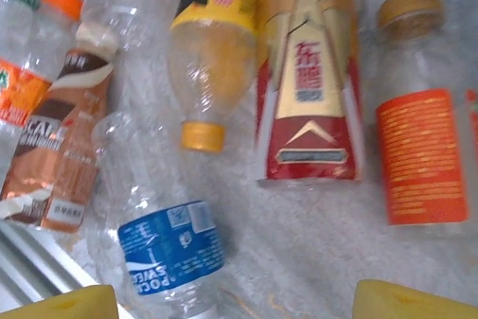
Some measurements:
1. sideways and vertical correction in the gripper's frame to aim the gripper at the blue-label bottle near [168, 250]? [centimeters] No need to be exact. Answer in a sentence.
It's 4 centimetres left and 7 centimetres down in the gripper's frame.
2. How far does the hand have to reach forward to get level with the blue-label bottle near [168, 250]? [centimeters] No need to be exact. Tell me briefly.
It's 11 centimetres.
